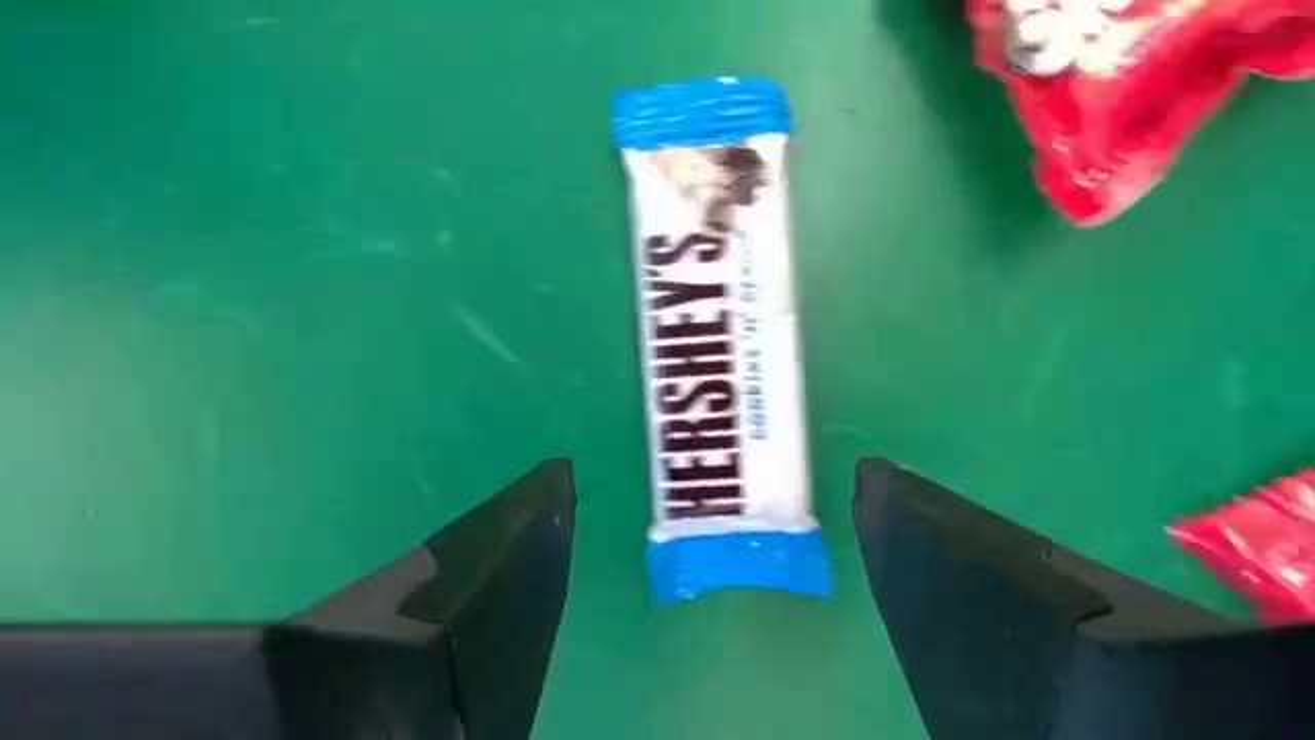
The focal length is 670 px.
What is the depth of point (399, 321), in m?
0.128
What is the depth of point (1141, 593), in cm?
6.4
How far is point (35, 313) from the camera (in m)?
0.127
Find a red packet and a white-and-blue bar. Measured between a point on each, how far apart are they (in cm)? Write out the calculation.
Red packet: pixel (1120, 93), depth: about 11.5 cm
White-and-blue bar: pixel (718, 338), depth: about 12.6 cm
Offset in the image plane: about 8.1 cm
Depth offset = 12.6 - 11.5 = 1.1 cm
Straight-line distance = sqrt(offset in the image plane^2 + depth offset^2) = sqrt(8.1^2 + 1.1^2) = 8.2 cm
